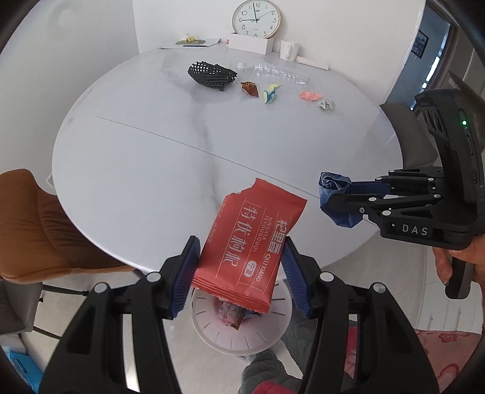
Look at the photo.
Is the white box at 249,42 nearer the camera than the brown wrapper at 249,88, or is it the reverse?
brown wrapper
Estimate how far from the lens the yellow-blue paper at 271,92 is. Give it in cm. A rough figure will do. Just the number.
42
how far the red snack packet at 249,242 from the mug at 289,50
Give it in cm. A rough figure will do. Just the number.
86
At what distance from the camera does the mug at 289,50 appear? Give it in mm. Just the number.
607
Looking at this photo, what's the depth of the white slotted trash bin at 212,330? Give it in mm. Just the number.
423
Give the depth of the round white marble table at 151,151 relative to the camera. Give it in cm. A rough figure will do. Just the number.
33
